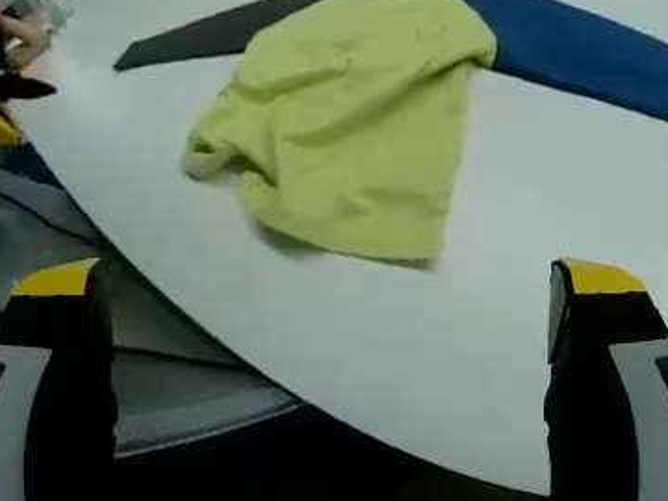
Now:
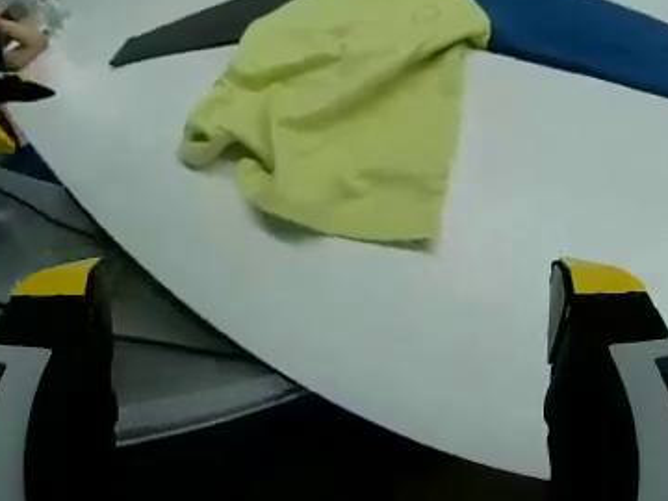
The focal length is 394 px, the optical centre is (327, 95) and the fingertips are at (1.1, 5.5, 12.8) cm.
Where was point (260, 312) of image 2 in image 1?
[261, 325]
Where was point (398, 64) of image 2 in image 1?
[404, 80]
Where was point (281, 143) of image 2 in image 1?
[285, 158]
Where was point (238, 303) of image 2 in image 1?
[239, 315]
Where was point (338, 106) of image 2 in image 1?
[343, 122]
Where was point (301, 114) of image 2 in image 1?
[306, 130]
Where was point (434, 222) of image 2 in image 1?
[435, 242]
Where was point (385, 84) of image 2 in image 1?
[391, 101]
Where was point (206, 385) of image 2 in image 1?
[206, 396]
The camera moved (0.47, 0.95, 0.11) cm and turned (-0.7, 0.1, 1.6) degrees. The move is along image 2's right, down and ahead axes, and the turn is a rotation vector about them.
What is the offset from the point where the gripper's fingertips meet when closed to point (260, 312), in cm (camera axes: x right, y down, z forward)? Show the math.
In image 1: (261, 325)
Lens distortion: too large to triangulate
Depth by eye ≈ 24.8 cm
Right of the camera ≈ -4.8 cm
Down from the camera ≈ 15.6 cm
Offset = (right, down, depth) − fingertips = (-4.8, 15.6, 24.8) − (1.1, 5.5, 12.8) = (-5.9, 10.1, 12.0) cm
Would the fingertips close on that exact spot? no
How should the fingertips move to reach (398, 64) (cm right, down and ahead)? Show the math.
In image 1: (404, 80)
Lens distortion: small
With the camera's turn undone = (404, 80) rotated by (0.7, -0.1, -1.6) degrees = (403, 73)
Parallax in y = 73 − 64 = 9 px, too small to triangulate
Depth by eye ≈ 36.1 cm
Right of the camera = (x − centre x) × depth ÷ focal length = (398 − 327) × 36.1 ÷ 394 = 6.5 cm
Down from the camera = (y − centre y) × depth ÷ focal length = (64 − 95) × 36.1 ÷ 394 = -2.8 cm
Offset = (right, down, depth) − fingertips = (6.5, -2.8, 36.1) − (1.1, 5.5, 12.8) = (5.4, -8.3, 23.3) cm
Would the fingertips close on that exact spot? no
